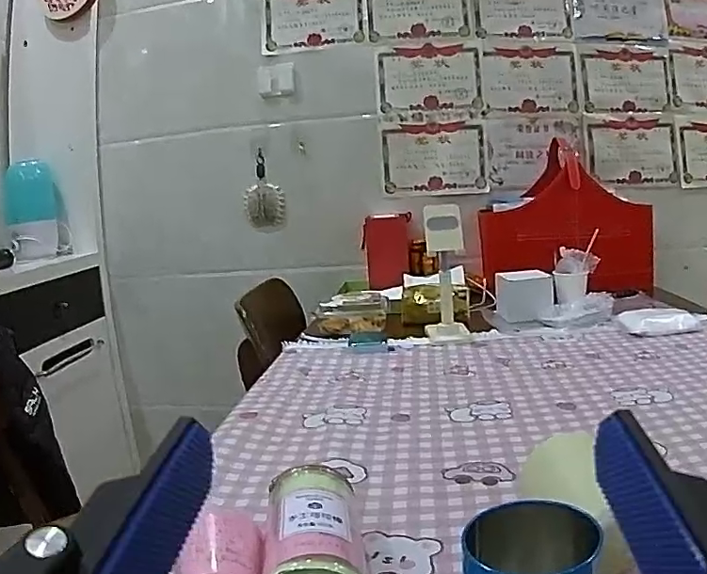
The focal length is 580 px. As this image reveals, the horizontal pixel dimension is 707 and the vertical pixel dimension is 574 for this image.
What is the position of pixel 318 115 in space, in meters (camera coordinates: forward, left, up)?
(1.484, 0.096, 0.451)

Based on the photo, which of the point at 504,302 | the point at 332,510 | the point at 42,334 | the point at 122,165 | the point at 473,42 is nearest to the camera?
the point at 332,510

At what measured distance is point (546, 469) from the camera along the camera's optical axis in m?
0.391

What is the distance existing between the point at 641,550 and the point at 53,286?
1.545 meters

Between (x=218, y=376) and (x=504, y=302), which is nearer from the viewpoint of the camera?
(x=504, y=302)

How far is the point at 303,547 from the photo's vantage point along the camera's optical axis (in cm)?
32.2

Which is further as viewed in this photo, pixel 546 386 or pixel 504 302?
pixel 504 302

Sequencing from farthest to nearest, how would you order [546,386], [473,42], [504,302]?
1. [473,42]
2. [504,302]
3. [546,386]

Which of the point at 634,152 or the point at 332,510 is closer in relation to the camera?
the point at 332,510

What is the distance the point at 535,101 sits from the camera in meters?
1.412

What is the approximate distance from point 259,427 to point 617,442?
60.3 cm

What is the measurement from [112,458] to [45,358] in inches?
16.29

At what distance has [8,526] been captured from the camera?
975 millimetres

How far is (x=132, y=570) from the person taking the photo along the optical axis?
0.081 metres

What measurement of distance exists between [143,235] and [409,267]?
0.777m

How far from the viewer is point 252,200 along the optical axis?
1540 millimetres

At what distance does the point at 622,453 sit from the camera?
0.328 feet

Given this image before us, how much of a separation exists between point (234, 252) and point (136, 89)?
56.1 centimetres

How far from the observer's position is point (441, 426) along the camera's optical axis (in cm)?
64.4

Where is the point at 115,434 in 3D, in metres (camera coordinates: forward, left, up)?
(1.593, 0.714, -0.439)

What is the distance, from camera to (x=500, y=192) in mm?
1463

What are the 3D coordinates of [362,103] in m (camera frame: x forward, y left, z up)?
(1.467, -0.021, 0.477)

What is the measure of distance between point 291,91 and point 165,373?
882 millimetres
